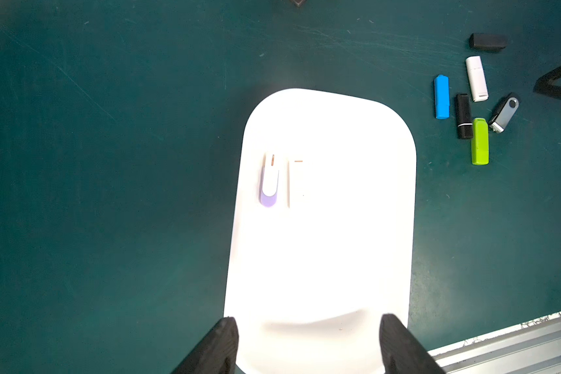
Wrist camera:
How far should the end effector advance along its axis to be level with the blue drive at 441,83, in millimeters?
249 mm.

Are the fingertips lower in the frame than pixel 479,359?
No.

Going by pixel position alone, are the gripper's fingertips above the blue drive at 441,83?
No.

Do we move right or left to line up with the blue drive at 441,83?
Right.

